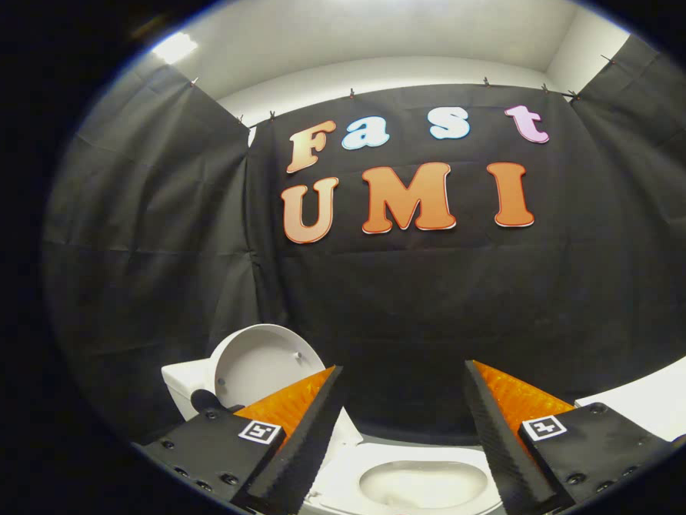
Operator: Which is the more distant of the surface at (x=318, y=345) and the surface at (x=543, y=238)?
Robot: the surface at (x=318, y=345)
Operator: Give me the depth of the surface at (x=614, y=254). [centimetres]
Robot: 58.2 cm
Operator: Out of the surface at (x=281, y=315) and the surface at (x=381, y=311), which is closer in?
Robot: the surface at (x=381, y=311)
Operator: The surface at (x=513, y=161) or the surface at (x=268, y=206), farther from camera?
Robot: the surface at (x=268, y=206)
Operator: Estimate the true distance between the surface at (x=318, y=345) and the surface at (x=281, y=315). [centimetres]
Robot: 26.9 cm
